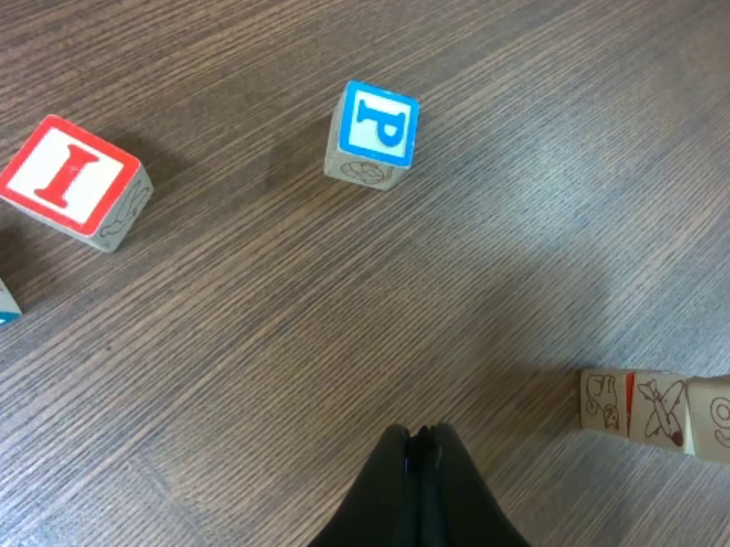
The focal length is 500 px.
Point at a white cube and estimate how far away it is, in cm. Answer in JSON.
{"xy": [75, 182], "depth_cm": 15.2}
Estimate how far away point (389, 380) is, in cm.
21.0
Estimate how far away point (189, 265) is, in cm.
18.8
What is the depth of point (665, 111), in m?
0.292
